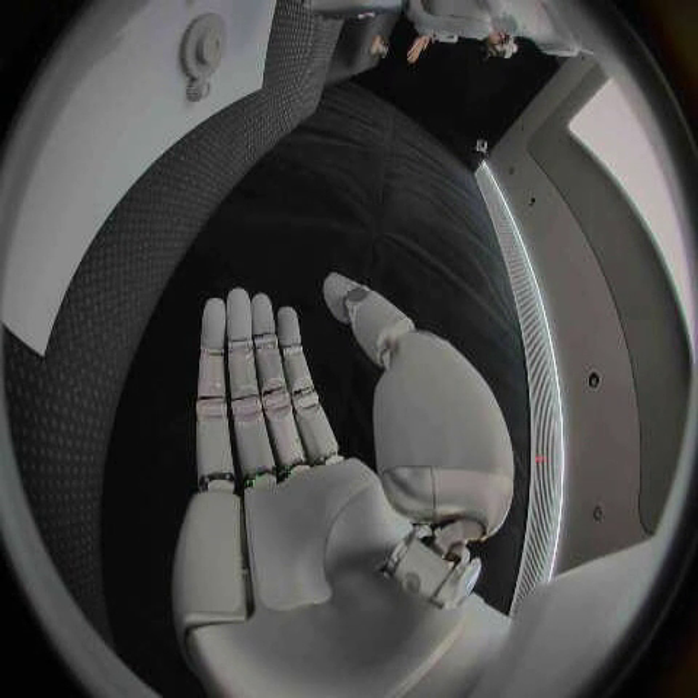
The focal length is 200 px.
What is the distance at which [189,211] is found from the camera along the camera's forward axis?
0.649 ft

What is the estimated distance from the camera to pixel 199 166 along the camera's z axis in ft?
0.576

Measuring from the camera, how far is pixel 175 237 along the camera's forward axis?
0.188 m

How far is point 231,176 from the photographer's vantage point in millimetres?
266

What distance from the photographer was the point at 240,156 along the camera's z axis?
0.851 feet

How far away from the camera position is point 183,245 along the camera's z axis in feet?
0.699

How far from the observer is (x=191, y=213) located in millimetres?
202
